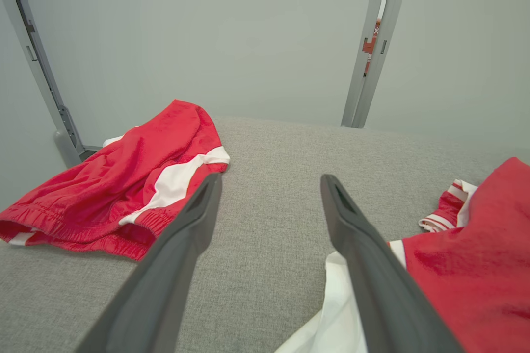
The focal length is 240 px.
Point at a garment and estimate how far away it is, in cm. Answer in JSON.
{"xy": [103, 209], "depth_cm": 23.2}
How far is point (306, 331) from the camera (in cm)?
16.4
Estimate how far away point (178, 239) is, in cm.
7.1
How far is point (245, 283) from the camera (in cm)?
19.4
